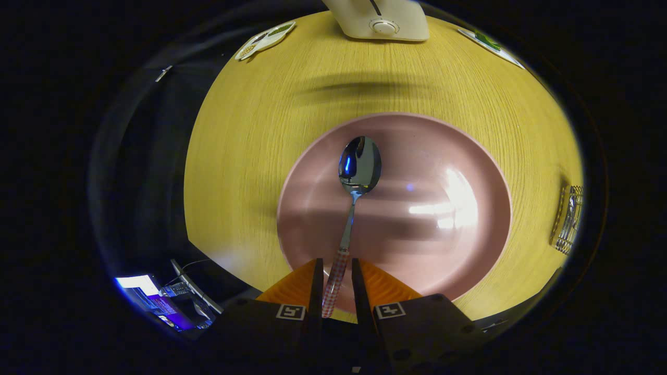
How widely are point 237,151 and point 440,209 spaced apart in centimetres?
26.3

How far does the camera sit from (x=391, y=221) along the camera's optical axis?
0.143 meters

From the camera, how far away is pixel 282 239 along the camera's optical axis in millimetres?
149

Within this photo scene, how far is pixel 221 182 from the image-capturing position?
22.9 cm

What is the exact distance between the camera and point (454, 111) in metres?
0.119

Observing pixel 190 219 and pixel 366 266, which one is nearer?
pixel 366 266

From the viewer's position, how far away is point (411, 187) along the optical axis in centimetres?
13.6

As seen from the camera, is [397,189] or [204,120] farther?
[204,120]

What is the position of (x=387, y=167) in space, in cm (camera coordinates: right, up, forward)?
(4.3, 2.6, 14.1)

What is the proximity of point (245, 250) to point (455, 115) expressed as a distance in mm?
327

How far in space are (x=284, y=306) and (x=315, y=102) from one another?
211mm

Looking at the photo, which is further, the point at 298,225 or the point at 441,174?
the point at 298,225

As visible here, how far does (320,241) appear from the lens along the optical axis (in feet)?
0.528

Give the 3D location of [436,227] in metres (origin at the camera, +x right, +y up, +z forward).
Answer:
(0.088, -0.034, 0.130)

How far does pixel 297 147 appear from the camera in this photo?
0.576 feet

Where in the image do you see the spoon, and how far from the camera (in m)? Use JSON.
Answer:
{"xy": [352, 194], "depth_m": 0.144}

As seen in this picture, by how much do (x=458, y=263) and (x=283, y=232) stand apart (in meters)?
0.171

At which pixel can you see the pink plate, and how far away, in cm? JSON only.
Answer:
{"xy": [469, 155], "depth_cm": 10.6}

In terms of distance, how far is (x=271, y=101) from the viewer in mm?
190
